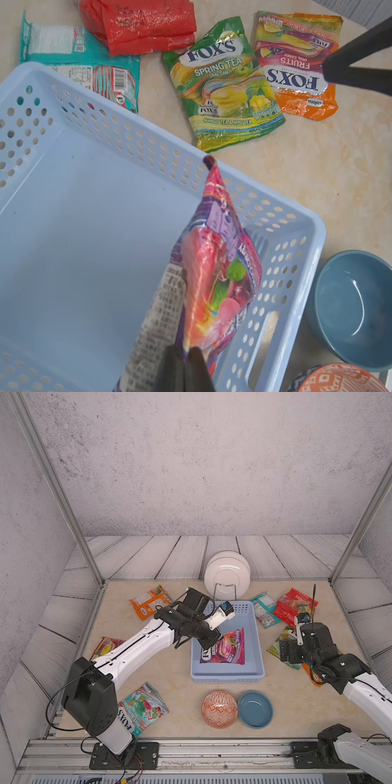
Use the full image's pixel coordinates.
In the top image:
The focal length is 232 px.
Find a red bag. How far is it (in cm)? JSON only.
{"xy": [141, 25], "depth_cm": 29.6}
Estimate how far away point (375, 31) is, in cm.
13.0
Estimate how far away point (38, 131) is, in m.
0.261
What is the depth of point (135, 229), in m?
0.277
